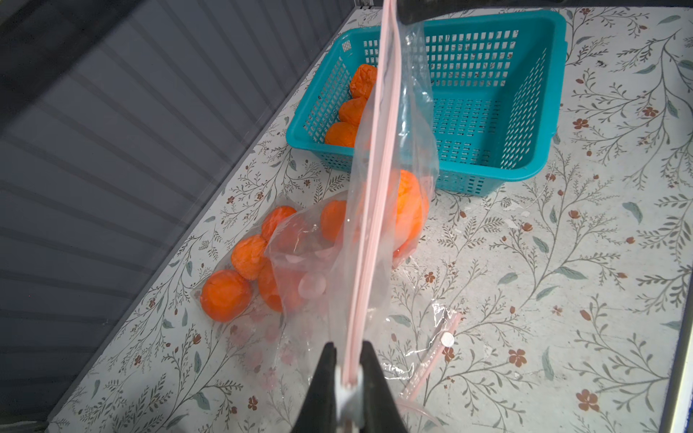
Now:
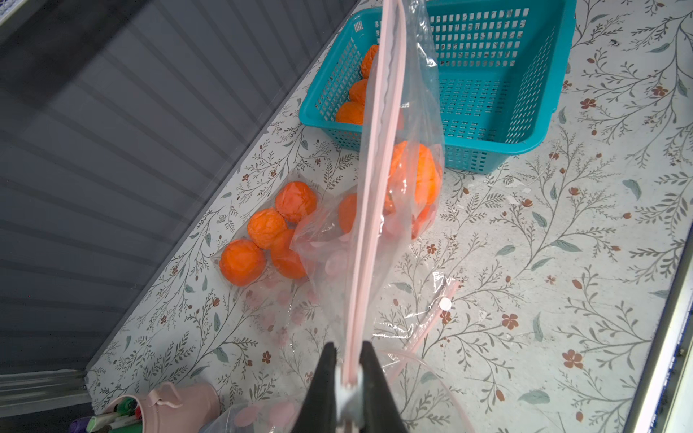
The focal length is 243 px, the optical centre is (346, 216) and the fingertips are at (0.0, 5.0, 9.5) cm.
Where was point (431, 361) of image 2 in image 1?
[434, 404]
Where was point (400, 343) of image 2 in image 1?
[400, 385]
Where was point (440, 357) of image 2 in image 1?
[444, 400]
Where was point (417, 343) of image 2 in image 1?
[418, 384]
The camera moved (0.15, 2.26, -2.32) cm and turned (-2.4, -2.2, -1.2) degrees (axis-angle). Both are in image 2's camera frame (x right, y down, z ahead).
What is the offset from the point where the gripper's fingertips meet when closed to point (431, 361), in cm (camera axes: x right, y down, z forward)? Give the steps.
Match in image 1: (434, 404)
Lens distortion: small
With the camera's turn undone = (434, 404) rotated by (2.4, 2.2, 1.2) degrees = (438, 393)
Parallax in y = 393 − 361 = 32 px
Pixels from centre = 393 − 216 = 177 px
Depth = (focal length × move down − pixels from centre × move ahead) ÷ parallax = (243 × 2.26 − 177 × (-2.32)) ÷ 32 = (549.18 − (-410.64)) ÷ 32 = 959.82 ÷ 32 = 30.0 cm
Right of the camera ≈ 10.4 cm
Down from the camera ≈ 16.8 cm
Offset = (right, down, depth) − fingertips = (10.4, 16.8, 30.0) − (0.0, 5.0, 9.5) = (10.4, 11.8, 20.5) cm
Would the fingertips close on that exact spot? no
